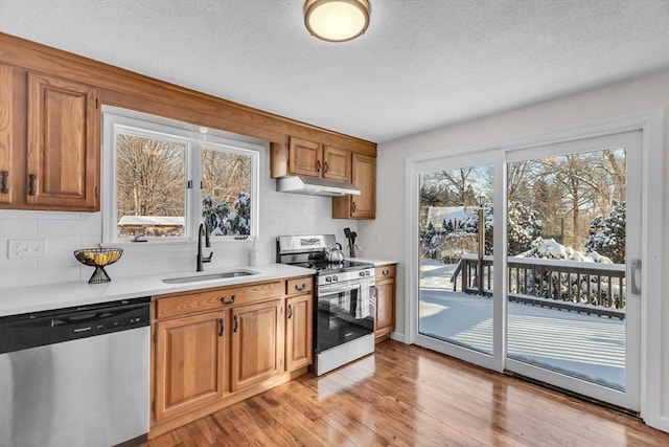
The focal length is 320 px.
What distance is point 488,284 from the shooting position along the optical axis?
3094 millimetres

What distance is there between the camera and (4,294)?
1.82 metres

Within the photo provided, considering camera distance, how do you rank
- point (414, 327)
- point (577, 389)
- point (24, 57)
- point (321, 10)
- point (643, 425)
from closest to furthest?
point (321, 10) → point (24, 57) → point (643, 425) → point (577, 389) → point (414, 327)

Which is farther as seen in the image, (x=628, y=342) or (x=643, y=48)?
(x=628, y=342)

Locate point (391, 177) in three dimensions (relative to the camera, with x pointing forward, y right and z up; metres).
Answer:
(3.89, 0.69, 0.56)

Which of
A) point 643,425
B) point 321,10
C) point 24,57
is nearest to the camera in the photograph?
point 321,10

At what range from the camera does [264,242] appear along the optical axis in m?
3.34

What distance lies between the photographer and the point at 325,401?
247cm

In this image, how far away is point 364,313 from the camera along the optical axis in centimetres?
330

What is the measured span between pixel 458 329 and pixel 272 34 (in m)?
3.12

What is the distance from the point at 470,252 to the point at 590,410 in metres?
1.48

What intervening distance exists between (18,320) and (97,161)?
1.02 meters

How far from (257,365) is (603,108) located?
327 cm

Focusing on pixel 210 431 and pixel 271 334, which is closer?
pixel 210 431

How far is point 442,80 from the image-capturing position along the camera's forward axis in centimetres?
225

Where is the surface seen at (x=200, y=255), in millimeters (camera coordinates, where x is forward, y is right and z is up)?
(2713, -1138, -275)

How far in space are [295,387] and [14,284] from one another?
2080mm

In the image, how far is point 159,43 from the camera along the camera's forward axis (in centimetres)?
182

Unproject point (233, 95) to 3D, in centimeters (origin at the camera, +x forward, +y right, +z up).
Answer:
(256, -81, 102)

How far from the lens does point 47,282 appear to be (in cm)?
214

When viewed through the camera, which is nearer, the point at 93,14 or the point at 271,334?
the point at 93,14

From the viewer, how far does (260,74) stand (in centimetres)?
220

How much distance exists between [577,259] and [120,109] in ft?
12.1
